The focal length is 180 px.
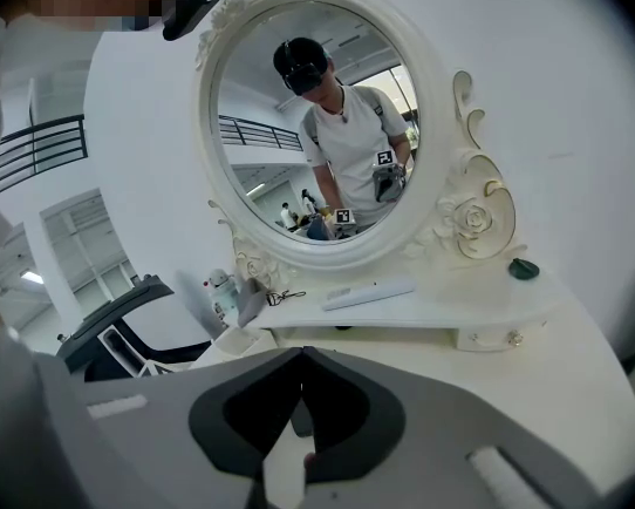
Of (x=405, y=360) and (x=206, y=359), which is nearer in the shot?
(x=405, y=360)

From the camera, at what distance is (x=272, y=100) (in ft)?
12.72

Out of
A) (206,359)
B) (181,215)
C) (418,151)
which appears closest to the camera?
(418,151)

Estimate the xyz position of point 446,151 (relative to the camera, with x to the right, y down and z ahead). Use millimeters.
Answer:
(200, -158, 221)

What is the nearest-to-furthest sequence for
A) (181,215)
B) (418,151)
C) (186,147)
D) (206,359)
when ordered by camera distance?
(418,151), (186,147), (206,359), (181,215)

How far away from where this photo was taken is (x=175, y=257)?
705 millimetres

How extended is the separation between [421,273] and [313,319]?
227 mm

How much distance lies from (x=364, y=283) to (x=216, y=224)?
1.473 ft

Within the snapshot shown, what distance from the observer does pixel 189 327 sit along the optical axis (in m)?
0.63

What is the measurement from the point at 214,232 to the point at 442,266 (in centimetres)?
60.1

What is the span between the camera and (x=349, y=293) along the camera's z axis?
33.5 cm

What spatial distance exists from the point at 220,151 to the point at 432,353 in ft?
2.18

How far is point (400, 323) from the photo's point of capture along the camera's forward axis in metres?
0.25

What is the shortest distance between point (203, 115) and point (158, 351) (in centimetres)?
79.2

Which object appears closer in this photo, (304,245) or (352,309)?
(352,309)

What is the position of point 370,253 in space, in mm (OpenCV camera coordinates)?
(103, -2, 337)

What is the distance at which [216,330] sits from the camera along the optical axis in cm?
84.5

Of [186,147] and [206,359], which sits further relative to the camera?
[206,359]

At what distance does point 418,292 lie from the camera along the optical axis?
0.946 ft

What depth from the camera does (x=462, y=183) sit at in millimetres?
233

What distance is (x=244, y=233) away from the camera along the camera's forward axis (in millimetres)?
441

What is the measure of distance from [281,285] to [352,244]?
0.24 metres

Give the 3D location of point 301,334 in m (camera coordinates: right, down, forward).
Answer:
(-0.040, 0.213, 0.440)
